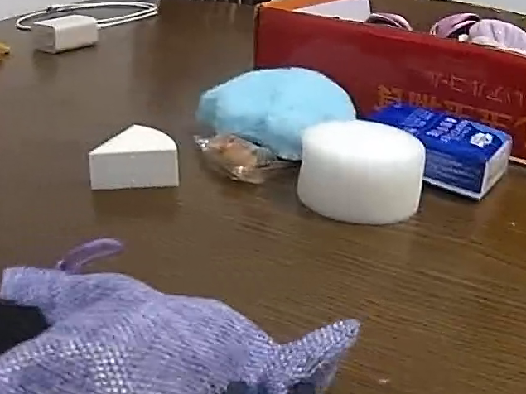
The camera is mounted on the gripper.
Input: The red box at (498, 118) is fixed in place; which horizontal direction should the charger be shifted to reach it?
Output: right
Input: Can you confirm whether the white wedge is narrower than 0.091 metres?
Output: Yes.
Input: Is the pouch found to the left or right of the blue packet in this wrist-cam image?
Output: left
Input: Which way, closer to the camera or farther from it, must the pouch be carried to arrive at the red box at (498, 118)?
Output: farther
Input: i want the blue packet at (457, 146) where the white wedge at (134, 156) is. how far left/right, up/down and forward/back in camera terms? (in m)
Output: 0.161 left, 0.008 down, 0.012 back
